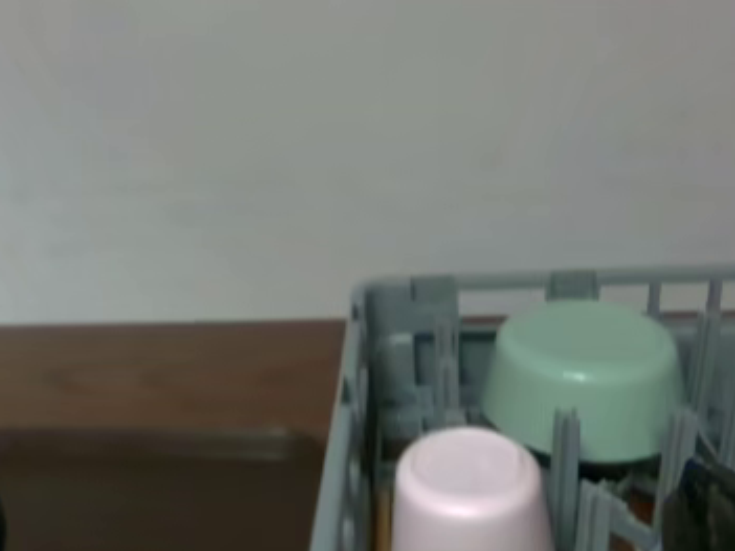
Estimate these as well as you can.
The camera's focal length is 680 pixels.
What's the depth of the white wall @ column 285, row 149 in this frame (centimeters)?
60.7 cm
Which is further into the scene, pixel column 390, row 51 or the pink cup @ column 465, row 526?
Pixel column 390, row 51
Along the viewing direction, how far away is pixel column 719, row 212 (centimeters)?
60.1 cm
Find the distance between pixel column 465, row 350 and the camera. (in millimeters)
496 mm
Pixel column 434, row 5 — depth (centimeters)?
55.9 cm
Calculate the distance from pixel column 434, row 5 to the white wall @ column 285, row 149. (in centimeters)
17.5 cm
